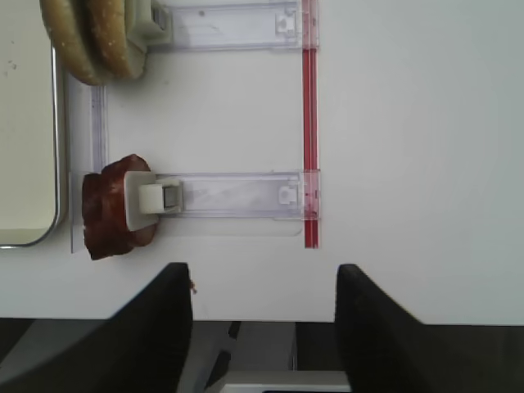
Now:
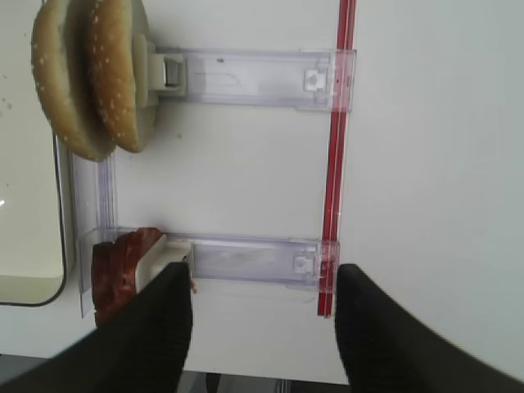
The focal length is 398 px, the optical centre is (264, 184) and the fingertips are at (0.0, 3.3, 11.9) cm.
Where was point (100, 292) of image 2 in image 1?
[90, 208]
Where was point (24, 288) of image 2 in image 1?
[16, 234]
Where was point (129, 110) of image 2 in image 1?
[119, 14]
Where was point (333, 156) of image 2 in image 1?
[307, 90]
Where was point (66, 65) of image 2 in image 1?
out of view
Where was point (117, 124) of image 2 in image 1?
[108, 33]
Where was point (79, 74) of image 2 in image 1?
out of view
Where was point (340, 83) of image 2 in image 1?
[307, 23]
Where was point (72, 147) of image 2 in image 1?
[67, 56]
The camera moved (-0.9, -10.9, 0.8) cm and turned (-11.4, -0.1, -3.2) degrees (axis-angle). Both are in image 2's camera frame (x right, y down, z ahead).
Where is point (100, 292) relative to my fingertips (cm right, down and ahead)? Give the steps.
Match in image 1: (90, 208)
Lens distortion: small
Corrected for the turn = (90, 208) rotated by (11.4, 0.1, 3.2) degrees = (90, 119)
Parallax in y = 119 - 292 = -173 px
Pixels from centre = 119 - 184 = -65 px
Depth = (focal length * move down - pixels from centre * move ahead) / parallax = (398 * (-10.9) - (-65) * 0.8) / (-173) = (-4338.2 - (-52)) / (-173) = -4286.2 / (-173) = 24.8 cm
Right of the camera = (x - centre x) * depth / focal length = (100 - 264) * 24.8 / 398 = -10.2 cm
Down from the camera = (y - centre y) * depth / focal length = (292 - 184) * 24.8 / 398 = 6.7 cm
Offset = (right, down, depth) - fingertips = (-10.2, 6.7, 24.8) - (0.0, 3.3, 11.9) = (-10.2, 3.4, 12.9) cm
Between the fingers? no
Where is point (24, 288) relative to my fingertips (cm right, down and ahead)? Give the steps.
Match in image 1: (16, 234)
Lens distortion: small
Corrected for the turn = (16, 234) rotated by (11.4, 0.1, 3.2) degrees = (17, 141)
Parallax in y = 141 - 288 = -147 px
Pixels from centre = 141 - 184 = -43 px
Depth = (focal length * move down - pixels from centre * move ahead) / parallax = (398 * (-10.9) - (-43) * 0.8) / (-147) = (-4338.2 - (-34.4)) / (-147) = -4303.8 / (-147) = 29.3 cm
Right of the camera ≈ -17.5 cm
Down from the camera ≈ 7.6 cm
Offset = (right, down, depth) - fingertips = (-17.5, 7.6, 29.3) - (0.0, 3.3, 11.9) = (-17.5, 4.3, 17.4) cm
Between the fingers? no
